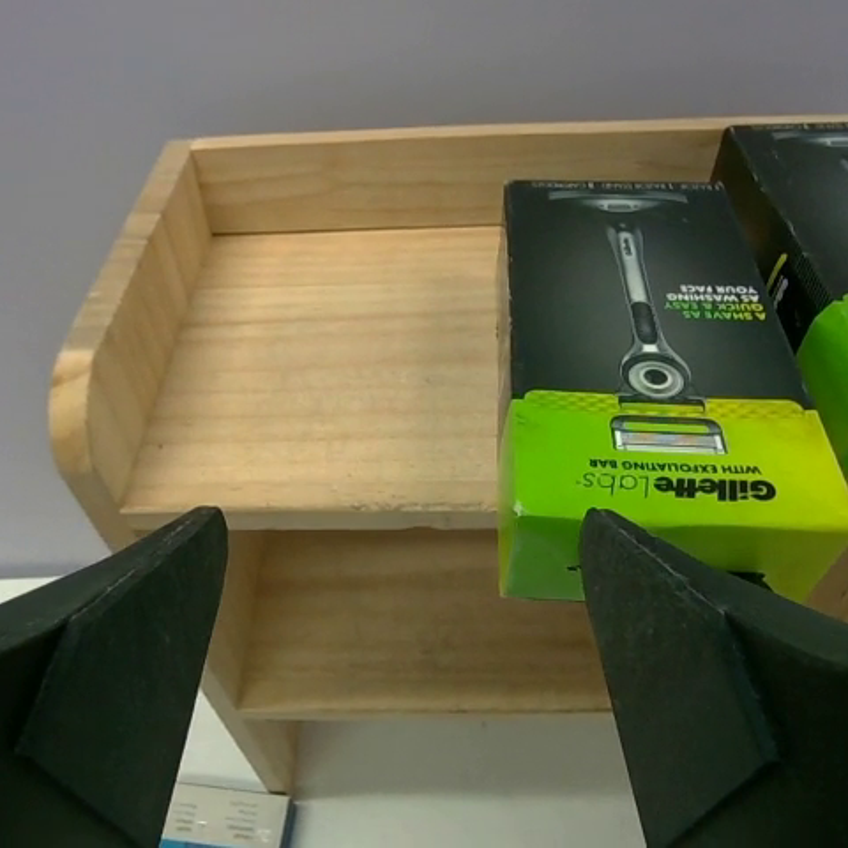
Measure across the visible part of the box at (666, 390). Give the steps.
True size: about 9.8 cm
Edges: (502, 390), (802, 390)
Size in pixels = 802 - 502 = 300 px
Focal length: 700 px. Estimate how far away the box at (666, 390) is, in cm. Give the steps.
Distance from the camera = focal length * true size / size in pixels = 700 * 9.8 / 300 = 22.9 cm
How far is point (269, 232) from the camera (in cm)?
38.9
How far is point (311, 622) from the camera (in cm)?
46.6
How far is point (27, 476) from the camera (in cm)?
61.6
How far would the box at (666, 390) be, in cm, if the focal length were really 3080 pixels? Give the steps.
Distance from the camera = focal length * true size / size in pixels = 3080 * 9.8 / 300 = 100.6 cm
